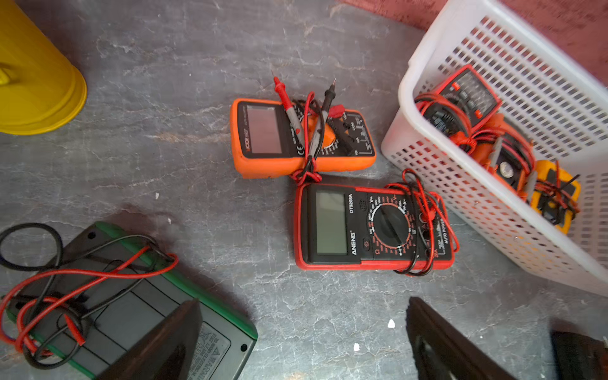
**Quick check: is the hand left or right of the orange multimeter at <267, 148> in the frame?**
Right.

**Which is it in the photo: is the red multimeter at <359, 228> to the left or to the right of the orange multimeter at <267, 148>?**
Right.

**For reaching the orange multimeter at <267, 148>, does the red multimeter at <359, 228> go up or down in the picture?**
Up.

